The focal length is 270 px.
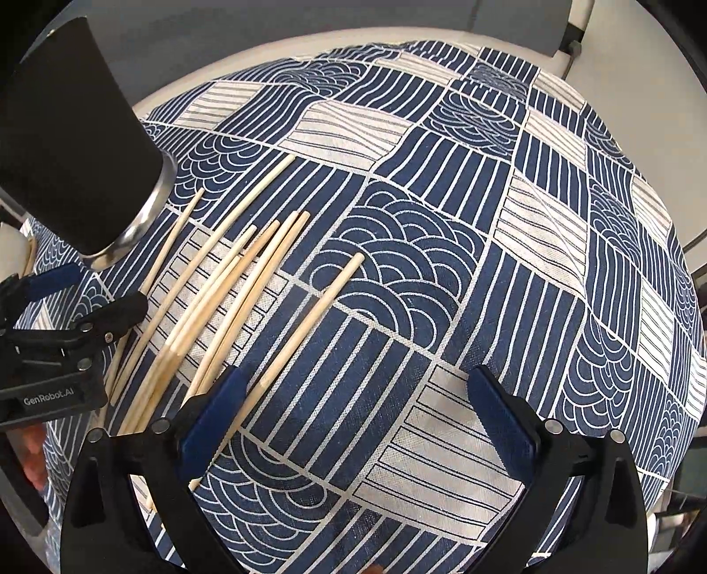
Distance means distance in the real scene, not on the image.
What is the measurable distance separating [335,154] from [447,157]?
7.4 cm

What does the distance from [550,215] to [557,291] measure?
0.185 feet

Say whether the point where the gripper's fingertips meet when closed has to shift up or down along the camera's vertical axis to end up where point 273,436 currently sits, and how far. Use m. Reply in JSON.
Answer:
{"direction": "down", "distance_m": 0.028}

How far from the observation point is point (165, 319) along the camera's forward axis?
0.412 feet

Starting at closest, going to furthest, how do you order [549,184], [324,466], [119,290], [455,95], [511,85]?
[324,466]
[119,290]
[549,184]
[455,95]
[511,85]

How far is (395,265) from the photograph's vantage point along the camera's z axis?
0.132 metres

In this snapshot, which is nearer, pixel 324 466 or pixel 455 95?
pixel 324 466

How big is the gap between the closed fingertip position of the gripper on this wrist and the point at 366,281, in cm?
4.3

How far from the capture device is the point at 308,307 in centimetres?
12.6

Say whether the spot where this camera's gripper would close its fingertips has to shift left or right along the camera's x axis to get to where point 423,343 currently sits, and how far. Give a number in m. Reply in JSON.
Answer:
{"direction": "right", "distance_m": 0.031}

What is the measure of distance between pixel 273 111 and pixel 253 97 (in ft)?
0.141

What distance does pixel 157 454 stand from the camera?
0.049 meters

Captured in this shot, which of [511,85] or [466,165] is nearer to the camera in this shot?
[466,165]

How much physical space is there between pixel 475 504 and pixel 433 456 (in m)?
0.038

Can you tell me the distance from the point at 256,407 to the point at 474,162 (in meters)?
0.196

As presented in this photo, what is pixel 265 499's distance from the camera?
3.76 inches

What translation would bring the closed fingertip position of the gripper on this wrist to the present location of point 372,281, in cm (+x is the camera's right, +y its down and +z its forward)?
(0.8, -4.2, 0.1)

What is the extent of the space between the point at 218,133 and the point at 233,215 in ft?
0.343

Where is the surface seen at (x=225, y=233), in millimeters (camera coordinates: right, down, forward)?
(-74, -35, 142)

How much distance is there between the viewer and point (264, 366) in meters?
0.118

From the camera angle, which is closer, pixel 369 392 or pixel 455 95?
pixel 369 392

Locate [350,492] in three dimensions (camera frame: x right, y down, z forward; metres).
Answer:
(-0.001, 0.088, 0.098)

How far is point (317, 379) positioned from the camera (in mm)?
115

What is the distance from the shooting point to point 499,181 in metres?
0.151

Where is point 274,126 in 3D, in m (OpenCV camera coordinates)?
(-0.061, -0.130, 0.174)

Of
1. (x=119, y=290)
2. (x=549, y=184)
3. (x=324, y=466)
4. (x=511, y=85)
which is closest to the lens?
(x=324, y=466)

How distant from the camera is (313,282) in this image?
0.131m
